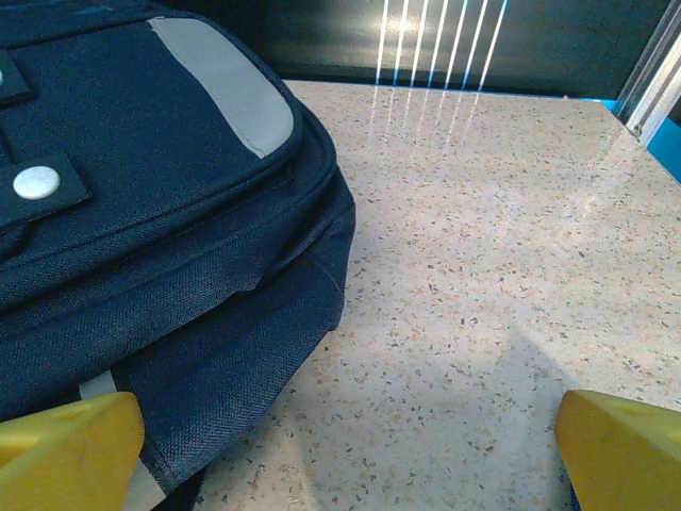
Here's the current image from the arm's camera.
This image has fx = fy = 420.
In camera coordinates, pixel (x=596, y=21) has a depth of 40.1 centimetres.
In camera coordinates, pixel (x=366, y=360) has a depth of 19.7 centimetres.
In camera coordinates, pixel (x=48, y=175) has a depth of 14.5 centimetres.
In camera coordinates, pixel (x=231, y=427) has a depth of 13.2 centimetres.
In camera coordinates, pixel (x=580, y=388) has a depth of 19.4 centimetres.
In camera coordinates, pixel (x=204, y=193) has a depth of 15.3 centimetres.
